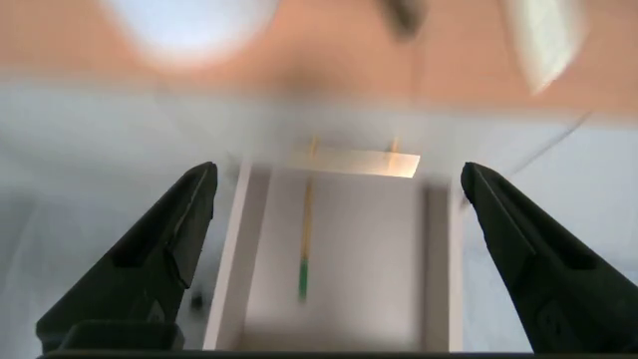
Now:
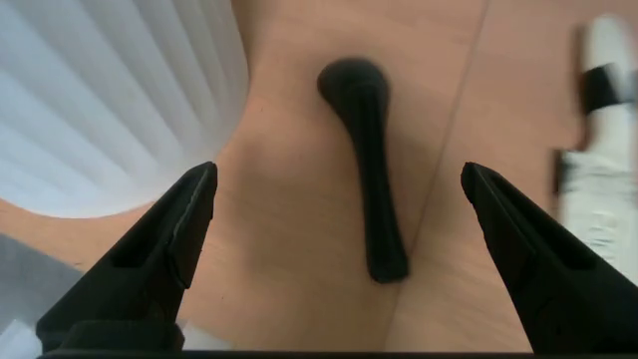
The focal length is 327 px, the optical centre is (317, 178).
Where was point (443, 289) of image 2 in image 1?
[436, 38]
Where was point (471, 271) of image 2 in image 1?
[449, 26]
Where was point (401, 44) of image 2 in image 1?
out of view
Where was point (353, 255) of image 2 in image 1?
[378, 38]
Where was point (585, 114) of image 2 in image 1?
out of view
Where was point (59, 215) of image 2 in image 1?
[198, 71]
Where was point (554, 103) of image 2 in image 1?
out of view
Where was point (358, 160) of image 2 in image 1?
out of view
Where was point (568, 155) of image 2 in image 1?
out of view
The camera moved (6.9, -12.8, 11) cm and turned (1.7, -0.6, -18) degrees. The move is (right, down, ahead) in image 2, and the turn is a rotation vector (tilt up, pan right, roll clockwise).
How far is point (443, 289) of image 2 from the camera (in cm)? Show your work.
Same point in image 1: (436, 38)
Lens distortion: small
Corrected for the turn = (436, 38) rotated by (-1.7, 0.6, 18) degrees = (474, 92)
Disparity in y = 92 - 289 = -197 px
Pixels from centre = 92 - 178 = -86 px
Depth = (focal length · move down - pixels from centre · move ahead) / disparity = (327 · (-12.8) - (-86) · 11) / (-197) = (-4185.6 - (-946)) / (-197) = -3239.6 / (-197) = 16.4 cm
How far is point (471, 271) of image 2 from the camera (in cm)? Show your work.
Same point in image 1: (449, 26)
Lens distortion: small
Corrected for the turn = (449, 26) rotated by (-1.7, 0.6, 18) degrees = (490, 85)
Disparity in y = 85 - 271 = -186 px
Pixels from centre = 85 - 178 = -93 px
Depth = (focal length · move down - pixels from centre · move ahead) / disparity = (327 · (-12.8) - (-93) · 11) / (-186) = (-4185.6 - (-1023)) / (-186) = -3162.6 / (-186) = 17.0 cm
